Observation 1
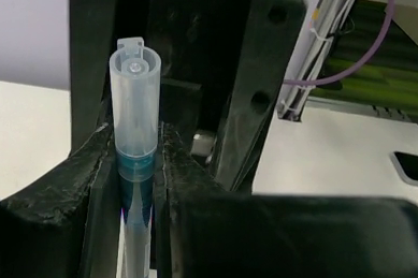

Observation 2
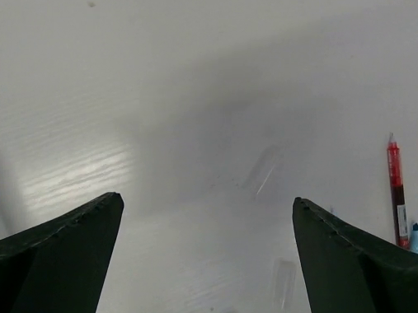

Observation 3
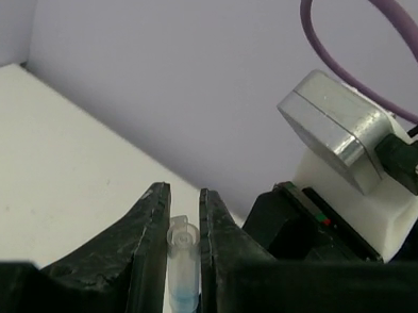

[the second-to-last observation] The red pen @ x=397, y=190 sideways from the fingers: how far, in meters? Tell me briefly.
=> Something like 0.167 m to the right.
